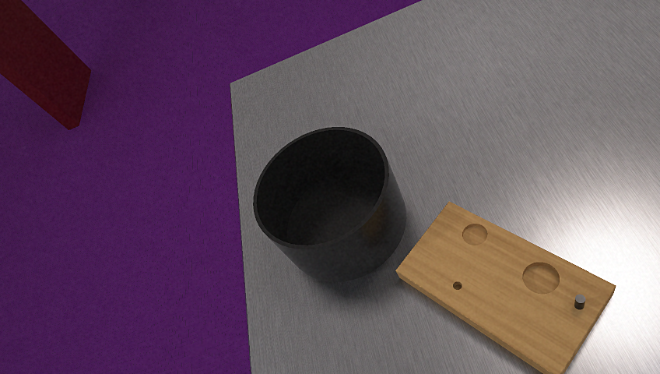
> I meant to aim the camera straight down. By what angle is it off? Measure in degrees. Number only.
40
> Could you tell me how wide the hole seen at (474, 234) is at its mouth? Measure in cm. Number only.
1.8
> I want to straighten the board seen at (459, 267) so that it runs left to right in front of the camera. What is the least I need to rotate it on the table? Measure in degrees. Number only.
42
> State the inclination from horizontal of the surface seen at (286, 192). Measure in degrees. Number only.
89
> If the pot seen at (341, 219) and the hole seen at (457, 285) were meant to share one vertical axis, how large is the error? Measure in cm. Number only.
12.0
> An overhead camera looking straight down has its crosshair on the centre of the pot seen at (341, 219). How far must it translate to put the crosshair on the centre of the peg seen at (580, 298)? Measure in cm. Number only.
19.4
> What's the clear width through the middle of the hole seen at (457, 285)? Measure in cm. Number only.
0.6
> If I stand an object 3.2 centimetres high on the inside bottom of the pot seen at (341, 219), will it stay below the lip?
yes
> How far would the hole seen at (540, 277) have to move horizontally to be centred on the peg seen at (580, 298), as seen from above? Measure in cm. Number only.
2.8
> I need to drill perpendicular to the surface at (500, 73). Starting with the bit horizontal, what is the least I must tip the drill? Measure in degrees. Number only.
90
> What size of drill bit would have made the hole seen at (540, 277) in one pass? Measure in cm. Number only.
2.3
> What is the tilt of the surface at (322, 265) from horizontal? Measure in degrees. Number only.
89
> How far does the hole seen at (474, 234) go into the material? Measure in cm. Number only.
0.4
